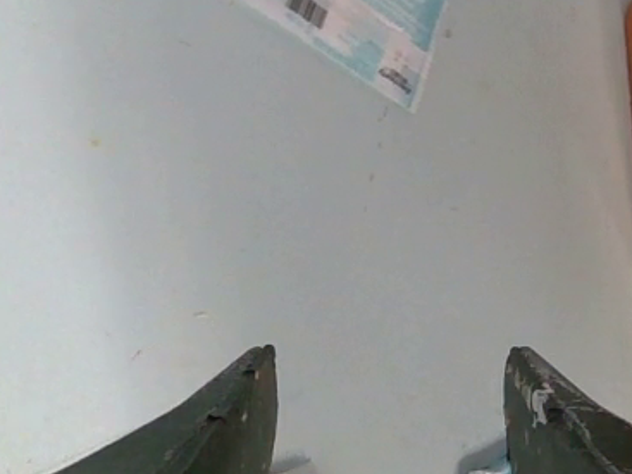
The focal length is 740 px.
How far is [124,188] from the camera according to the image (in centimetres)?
28.2

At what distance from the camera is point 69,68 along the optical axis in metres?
0.27

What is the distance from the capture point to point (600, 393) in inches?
18.55

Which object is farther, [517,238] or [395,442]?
[517,238]

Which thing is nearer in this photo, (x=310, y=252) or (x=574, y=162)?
(x=310, y=252)

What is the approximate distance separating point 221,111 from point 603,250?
279mm

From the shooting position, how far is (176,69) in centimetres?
29.0

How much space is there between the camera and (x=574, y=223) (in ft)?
1.45

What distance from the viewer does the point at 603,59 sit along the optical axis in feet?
1.46

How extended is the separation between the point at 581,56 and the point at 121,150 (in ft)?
0.93

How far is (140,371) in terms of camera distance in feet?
0.95

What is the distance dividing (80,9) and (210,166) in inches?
2.84

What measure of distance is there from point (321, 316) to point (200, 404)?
0.23 m

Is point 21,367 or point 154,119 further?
point 154,119

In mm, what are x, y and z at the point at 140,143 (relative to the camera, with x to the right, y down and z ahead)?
(-64, -34, 284)

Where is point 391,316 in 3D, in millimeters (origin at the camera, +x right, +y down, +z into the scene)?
(38, 39, 361)

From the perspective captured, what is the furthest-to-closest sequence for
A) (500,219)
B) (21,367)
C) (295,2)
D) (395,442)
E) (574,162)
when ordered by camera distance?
(574,162) → (500,219) → (395,442) → (295,2) → (21,367)

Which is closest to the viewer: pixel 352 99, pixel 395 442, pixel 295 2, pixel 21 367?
pixel 21 367

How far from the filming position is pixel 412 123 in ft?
1.18

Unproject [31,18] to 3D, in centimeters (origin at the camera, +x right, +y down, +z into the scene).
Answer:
(-9.3, -7.2, 26.0)

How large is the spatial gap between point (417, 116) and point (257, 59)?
91 millimetres

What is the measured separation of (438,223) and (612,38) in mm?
184

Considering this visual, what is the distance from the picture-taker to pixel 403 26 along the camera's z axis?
35.0 cm
